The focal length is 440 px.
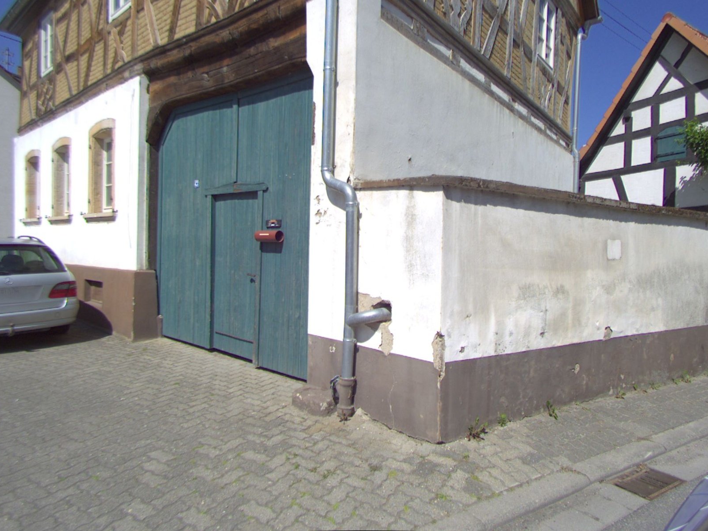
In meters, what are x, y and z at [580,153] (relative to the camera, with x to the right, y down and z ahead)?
(5.52, -2.62, 10.53)

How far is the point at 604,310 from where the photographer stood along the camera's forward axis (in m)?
4.29

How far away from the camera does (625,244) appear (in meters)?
4.47

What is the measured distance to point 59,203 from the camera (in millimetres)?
9288

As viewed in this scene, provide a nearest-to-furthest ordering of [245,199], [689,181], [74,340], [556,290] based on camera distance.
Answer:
[556,290] → [245,199] → [74,340] → [689,181]

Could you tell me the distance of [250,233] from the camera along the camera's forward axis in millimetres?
5405

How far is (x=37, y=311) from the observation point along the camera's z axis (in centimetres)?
597

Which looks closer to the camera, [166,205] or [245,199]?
[245,199]

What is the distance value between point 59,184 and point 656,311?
35.0 feet

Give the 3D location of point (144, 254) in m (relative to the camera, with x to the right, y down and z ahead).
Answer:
(-3.17, -0.16, 6.75)

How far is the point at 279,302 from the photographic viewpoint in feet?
16.4

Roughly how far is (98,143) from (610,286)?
27.1ft

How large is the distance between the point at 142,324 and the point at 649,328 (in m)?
6.62

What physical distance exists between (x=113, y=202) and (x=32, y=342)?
2.30 meters

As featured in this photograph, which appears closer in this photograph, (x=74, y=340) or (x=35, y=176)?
(x=74, y=340)

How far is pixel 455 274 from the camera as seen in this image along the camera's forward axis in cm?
337

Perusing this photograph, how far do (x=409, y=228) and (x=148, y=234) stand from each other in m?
4.84

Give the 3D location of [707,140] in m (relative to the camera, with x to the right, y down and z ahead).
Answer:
(6.40, -2.17, 7.76)

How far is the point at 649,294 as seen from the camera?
15.4 ft

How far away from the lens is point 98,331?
705 centimetres

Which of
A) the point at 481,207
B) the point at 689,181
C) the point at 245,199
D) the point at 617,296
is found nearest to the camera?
the point at 481,207

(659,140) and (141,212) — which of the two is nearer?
(141,212)

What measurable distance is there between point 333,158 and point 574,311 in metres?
2.61
